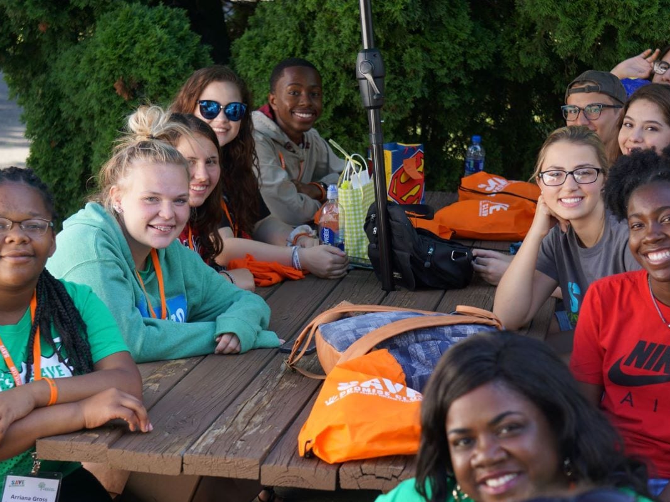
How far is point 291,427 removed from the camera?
2534mm

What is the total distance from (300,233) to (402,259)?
76 centimetres

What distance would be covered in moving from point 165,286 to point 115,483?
0.70 m

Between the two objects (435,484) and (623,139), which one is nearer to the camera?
(435,484)

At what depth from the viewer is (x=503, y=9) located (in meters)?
6.34

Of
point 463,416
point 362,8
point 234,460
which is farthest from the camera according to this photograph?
point 362,8

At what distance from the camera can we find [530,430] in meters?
1.64

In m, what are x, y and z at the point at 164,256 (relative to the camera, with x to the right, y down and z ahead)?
(-0.61, 0.02, 3.24)

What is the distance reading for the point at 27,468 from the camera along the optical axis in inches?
99.5

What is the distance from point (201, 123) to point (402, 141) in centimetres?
302

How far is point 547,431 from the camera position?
166 cm

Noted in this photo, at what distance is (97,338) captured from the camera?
8.78 ft

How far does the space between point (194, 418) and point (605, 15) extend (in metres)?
4.17

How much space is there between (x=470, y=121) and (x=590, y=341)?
443cm

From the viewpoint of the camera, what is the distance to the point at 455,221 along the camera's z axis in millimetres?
4513

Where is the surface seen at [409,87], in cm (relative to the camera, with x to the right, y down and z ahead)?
(50, -110, 612)

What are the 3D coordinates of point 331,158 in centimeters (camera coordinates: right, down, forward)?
(-2, -56, 551)

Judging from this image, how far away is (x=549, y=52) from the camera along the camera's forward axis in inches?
242

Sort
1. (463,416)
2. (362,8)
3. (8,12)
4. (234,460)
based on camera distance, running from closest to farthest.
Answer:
(463,416) → (234,460) → (362,8) → (8,12)

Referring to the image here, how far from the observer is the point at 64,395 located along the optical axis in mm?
2478

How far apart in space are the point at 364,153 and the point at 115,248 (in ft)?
11.7

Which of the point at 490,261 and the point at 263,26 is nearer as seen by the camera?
the point at 490,261

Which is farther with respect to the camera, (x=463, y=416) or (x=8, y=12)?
(x=8, y=12)
